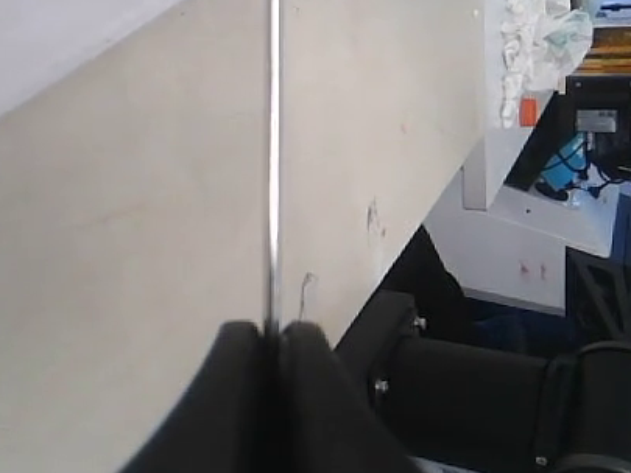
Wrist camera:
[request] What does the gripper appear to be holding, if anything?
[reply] A thin metal rod
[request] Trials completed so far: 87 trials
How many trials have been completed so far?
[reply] A total of 87 trials have been completed so far.
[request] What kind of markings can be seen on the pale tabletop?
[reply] The tabletop bears a few small, dark scuffs or smudges.
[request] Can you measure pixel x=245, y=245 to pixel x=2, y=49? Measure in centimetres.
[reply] 16.1 centimetres
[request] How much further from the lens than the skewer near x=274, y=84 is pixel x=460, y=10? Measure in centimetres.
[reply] 30.6 centimetres
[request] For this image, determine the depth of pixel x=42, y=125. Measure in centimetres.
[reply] 22.4 centimetres
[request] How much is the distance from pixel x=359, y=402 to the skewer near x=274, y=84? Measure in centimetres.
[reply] 28.3 centimetres
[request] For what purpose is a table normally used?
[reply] Supporting objects or work
